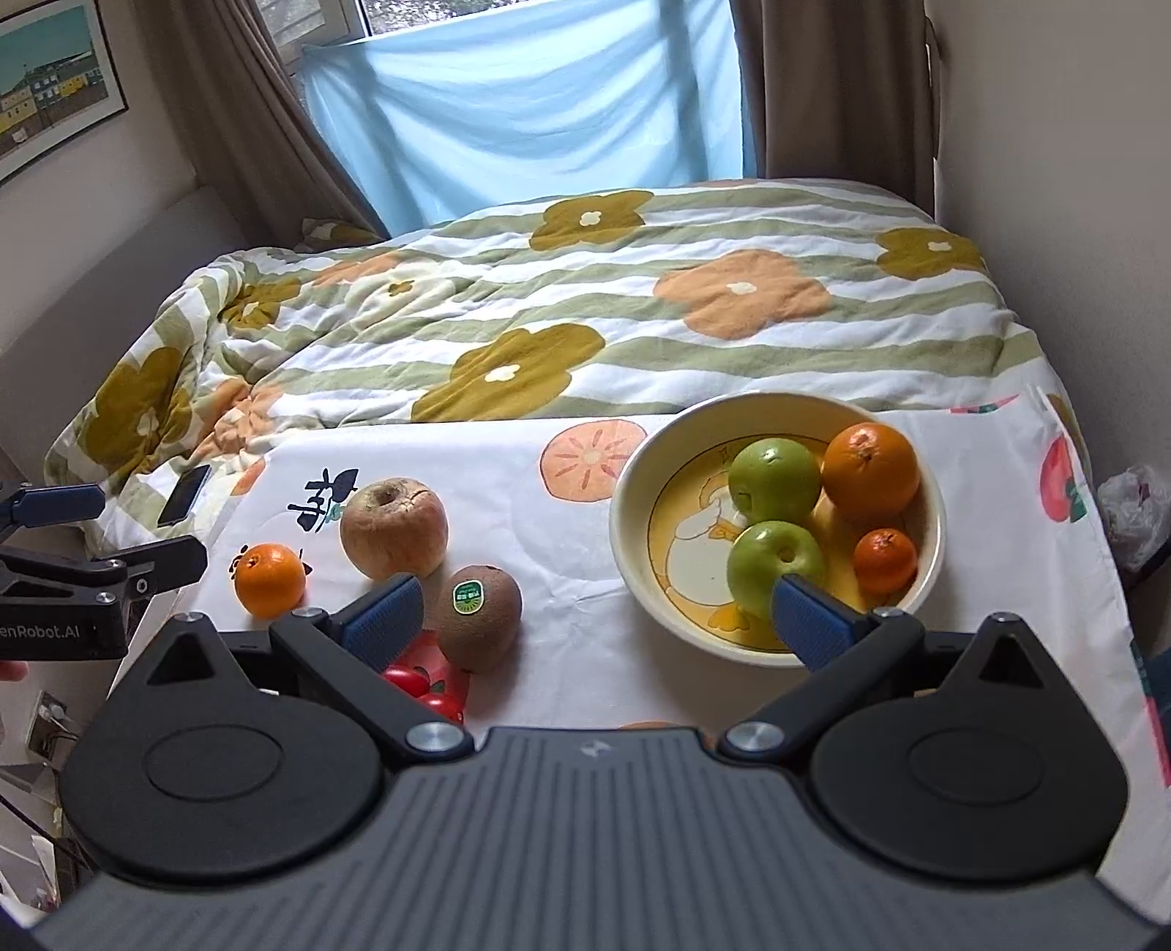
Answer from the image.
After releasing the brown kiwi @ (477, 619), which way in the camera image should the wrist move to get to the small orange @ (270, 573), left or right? left
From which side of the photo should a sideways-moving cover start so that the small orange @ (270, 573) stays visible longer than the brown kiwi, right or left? right
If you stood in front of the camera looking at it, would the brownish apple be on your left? no
